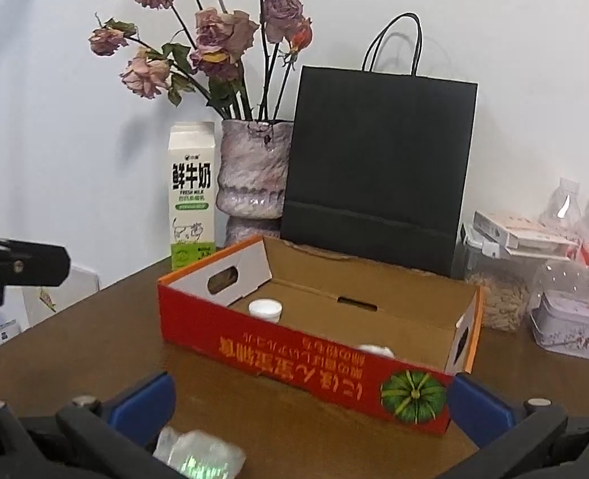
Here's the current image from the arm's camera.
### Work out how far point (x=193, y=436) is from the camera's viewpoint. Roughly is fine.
Depth: 25cm.

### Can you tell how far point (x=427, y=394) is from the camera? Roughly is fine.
It's 32cm away.

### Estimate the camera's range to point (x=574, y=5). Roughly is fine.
Its depth is about 46cm.

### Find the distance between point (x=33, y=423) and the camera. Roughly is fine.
Its depth is about 7cm.

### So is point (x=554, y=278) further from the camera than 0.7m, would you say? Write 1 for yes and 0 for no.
0

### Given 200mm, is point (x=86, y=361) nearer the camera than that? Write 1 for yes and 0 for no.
0

